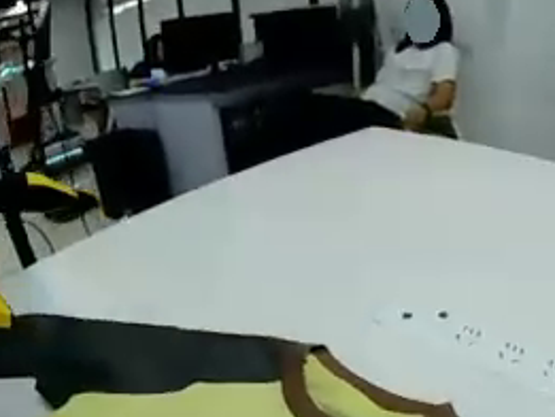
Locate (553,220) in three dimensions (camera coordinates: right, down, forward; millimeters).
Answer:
(378, 4, 537)

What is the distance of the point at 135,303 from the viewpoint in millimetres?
467

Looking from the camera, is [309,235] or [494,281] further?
[309,235]

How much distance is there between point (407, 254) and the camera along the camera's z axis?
492 millimetres

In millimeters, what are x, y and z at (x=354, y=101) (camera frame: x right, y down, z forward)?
(337, -495, 1989)

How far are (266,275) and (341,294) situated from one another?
9.1 cm

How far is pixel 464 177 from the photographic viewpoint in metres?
0.710

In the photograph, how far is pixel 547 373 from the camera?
292 millimetres

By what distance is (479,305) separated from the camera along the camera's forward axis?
389 mm

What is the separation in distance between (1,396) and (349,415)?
1.065 feet

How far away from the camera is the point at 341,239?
54.5 cm

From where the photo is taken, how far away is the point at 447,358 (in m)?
0.330

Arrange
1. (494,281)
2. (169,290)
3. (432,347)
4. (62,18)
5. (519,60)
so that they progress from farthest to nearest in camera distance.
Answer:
(62,18)
(519,60)
(169,290)
(494,281)
(432,347)

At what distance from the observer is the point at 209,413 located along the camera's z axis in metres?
0.301

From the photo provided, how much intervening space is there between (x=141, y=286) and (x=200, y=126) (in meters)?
1.814

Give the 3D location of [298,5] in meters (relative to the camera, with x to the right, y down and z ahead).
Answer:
(0.145, -1.788, 3.652)

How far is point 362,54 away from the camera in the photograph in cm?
243.9

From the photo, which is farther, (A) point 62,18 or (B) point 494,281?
(A) point 62,18

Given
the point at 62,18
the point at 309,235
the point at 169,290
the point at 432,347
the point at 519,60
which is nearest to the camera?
the point at 432,347

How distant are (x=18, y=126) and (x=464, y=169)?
222.39 inches

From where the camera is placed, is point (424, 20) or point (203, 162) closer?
point (424, 20)

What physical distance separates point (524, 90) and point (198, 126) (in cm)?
176.1

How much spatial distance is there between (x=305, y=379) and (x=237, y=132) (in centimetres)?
196.6
